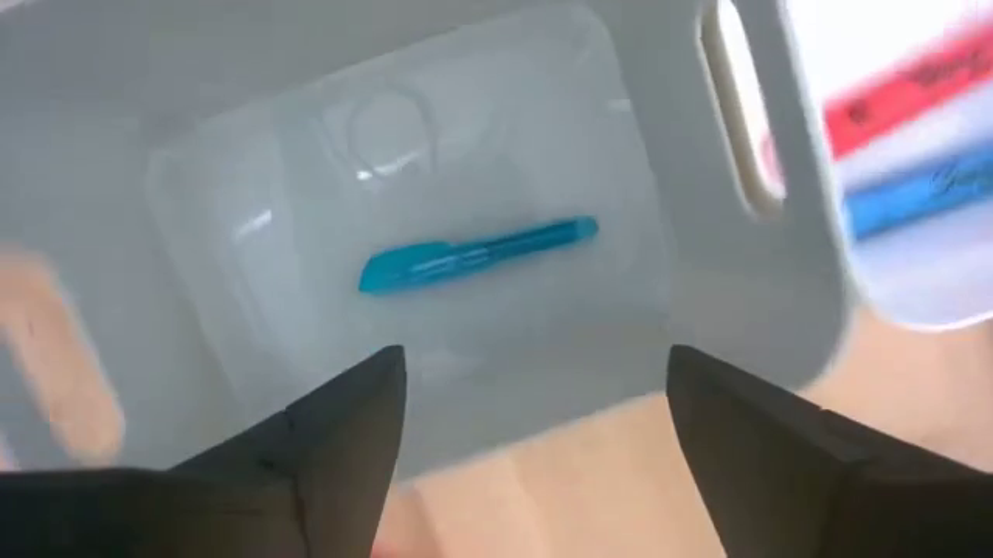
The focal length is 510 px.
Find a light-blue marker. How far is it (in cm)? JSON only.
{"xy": [472, 254], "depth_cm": 18.5}
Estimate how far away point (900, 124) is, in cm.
19.0
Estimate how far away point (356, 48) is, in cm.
17.2
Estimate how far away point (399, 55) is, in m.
0.180
